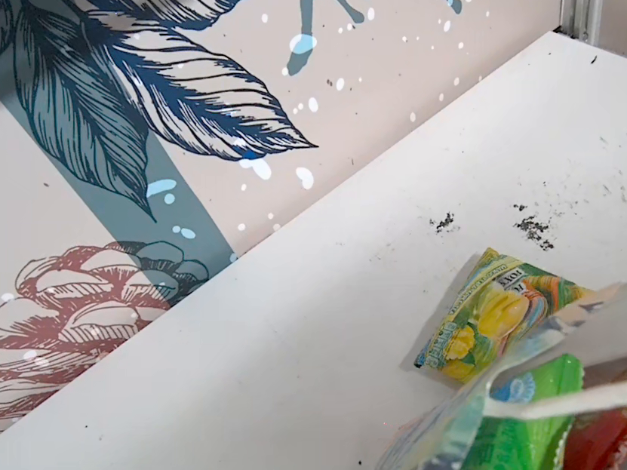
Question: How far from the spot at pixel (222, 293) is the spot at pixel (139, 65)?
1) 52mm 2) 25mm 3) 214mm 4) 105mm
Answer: 3) 214mm

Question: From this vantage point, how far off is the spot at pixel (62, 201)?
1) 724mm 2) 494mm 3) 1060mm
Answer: 2) 494mm

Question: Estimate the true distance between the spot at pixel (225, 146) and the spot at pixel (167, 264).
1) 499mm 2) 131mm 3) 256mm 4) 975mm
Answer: 2) 131mm

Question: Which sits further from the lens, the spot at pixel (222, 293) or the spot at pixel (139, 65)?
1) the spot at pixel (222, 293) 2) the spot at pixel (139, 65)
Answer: 1) the spot at pixel (222, 293)

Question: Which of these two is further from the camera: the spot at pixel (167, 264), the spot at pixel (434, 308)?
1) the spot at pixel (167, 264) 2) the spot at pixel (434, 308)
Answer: 1) the spot at pixel (167, 264)

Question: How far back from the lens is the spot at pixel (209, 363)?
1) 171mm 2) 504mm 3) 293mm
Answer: 2) 504mm

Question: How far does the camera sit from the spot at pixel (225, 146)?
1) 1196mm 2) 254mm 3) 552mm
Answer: 3) 552mm

